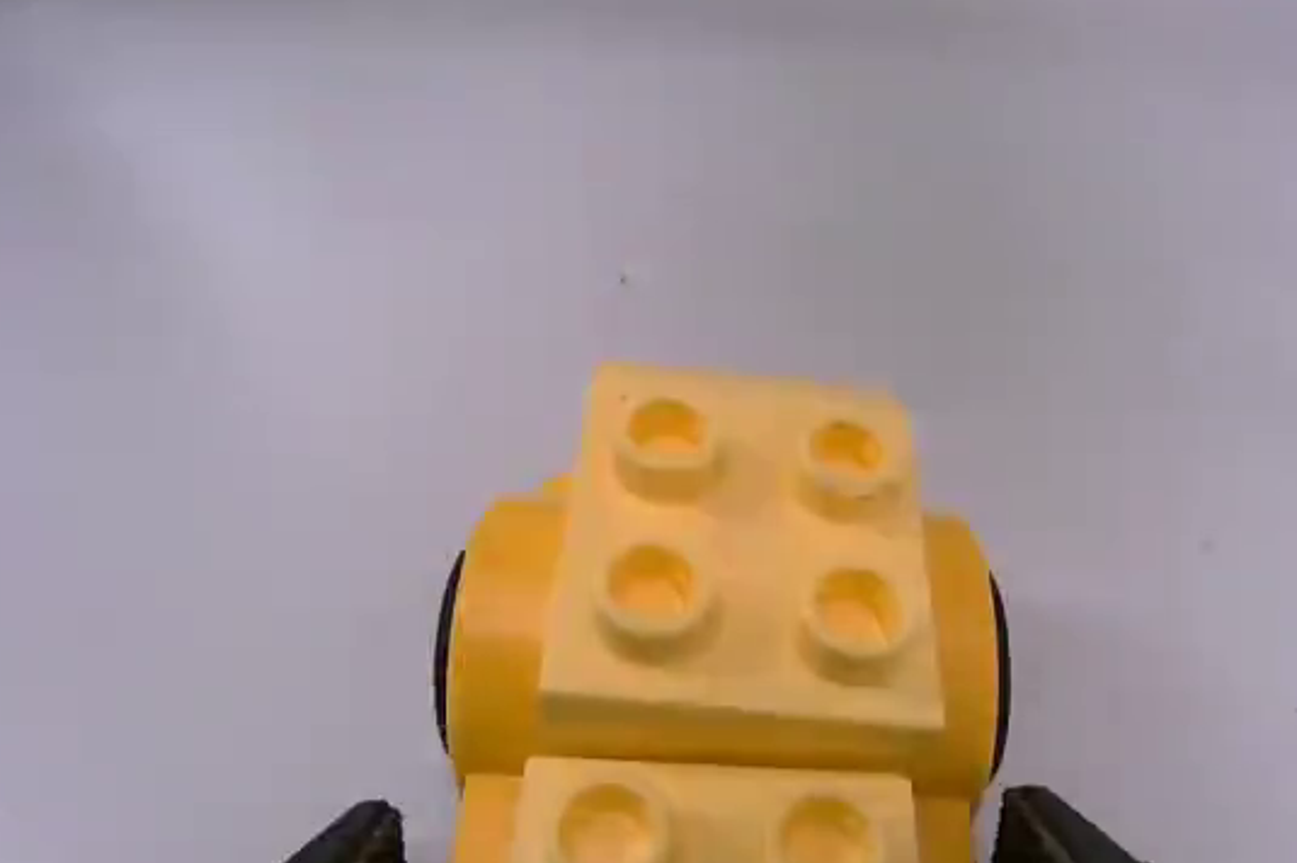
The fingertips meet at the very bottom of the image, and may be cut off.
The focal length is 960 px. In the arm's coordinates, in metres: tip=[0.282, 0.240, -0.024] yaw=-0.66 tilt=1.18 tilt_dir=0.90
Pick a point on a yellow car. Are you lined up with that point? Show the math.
Yellow car: pixel (711, 832)
Going straight down, the gripper lands at: (708, 851)
Gap right in the image ≈ 0.000 m
Gap up in the image ≈ -0.006 m
Image right, in the arm's axes = (cos(yaw), sin(yaw)) = (cos(-0.66), sin(-0.66)) = (0.790, -0.613)
Image up, in the arm's axes = (-sin(yaw), cos(yaw)) = (0.613, 0.790)
Move = gap right × image right + gap up × image up = 0.000 × (0.790, -0.613) + (-0.006) × (0.613, 0.790) = (-0.004, -0.005) m
Goal = tip + move = (0.282, 0.240) + (-0.004, -0.005) = (0.278, 0.235) m
Distance to move = √((-0.004)² + (-0.005)²) = 0.006 m
Lined up (within 0.02 m)? 0.006 < 0.02, so yes
